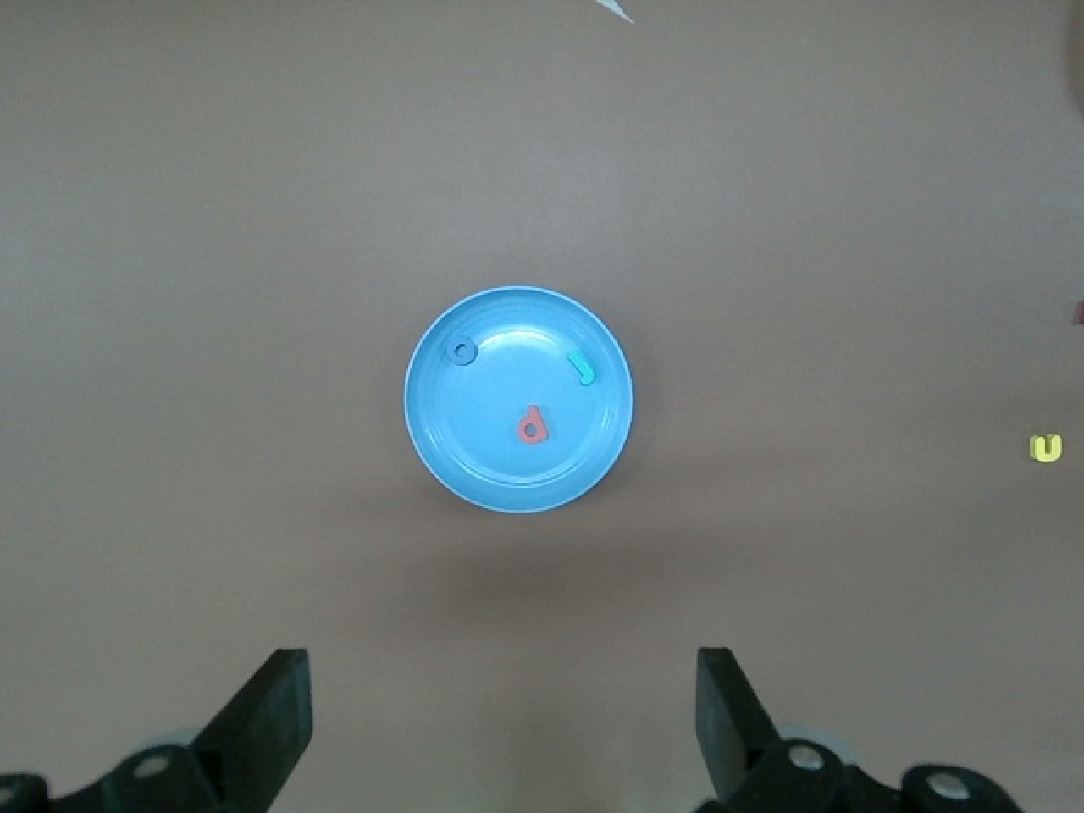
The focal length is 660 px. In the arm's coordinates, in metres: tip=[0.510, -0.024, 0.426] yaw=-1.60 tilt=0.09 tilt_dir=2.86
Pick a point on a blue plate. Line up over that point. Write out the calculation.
Blue plate: pixel (517, 393)
Spot straight below the gripper: (546, 399)
Offset right in the image ≈ -0.026 m
Offset up in the image ≈ 0.005 m
Image right, in the arm's axes = (cos(yaw), sin(yaw)) = (cos(-1.60), sin(-1.60)) = (-0.029, -1.000)
Image up, in the arm's axes = (-sin(yaw), cos(yaw)) = (1.000, -0.029)
Move = offset right × image right + offset up × image up = -0.026 × (-0.029, -1.000) + 0.005 × (1.000, -0.029) = (0.006, 0.026) m
Goal = tip + move = (0.510, -0.024) + (0.006, 0.026) = (0.516, 0.002) m
Distance to move = √(0.006² + 0.026²) = 0.027 m
Lined up before moving (within 0.02 m)? 0.027 ≥ 0.02, so no
